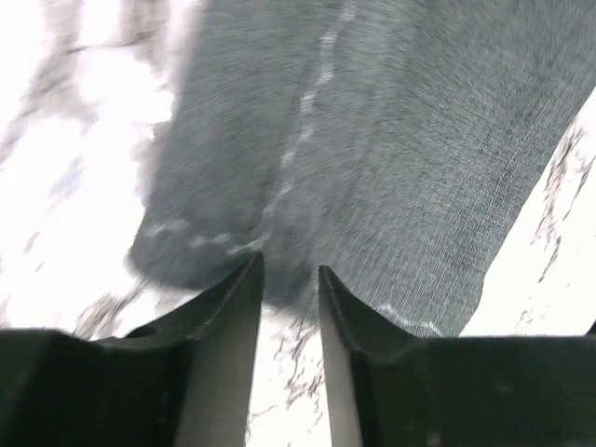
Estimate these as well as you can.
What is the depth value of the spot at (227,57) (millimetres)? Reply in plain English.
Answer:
I'd say 137 mm.
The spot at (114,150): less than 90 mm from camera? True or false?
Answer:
false
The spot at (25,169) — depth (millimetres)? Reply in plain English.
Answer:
Approximately 135 mm.
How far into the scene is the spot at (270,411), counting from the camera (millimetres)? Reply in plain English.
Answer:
207 mm, roughly.
